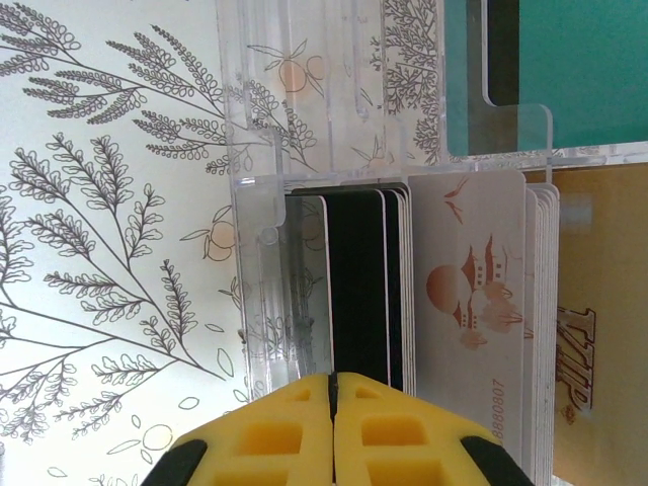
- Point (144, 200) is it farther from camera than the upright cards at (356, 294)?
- yes
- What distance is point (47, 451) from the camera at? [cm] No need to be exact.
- ~11 cm
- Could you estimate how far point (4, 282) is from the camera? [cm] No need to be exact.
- ~11 cm
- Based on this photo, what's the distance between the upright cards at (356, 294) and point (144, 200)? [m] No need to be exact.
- ~0.07 m
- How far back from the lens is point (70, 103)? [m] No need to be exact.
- ~0.11 m
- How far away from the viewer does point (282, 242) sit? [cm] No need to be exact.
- ~14 cm
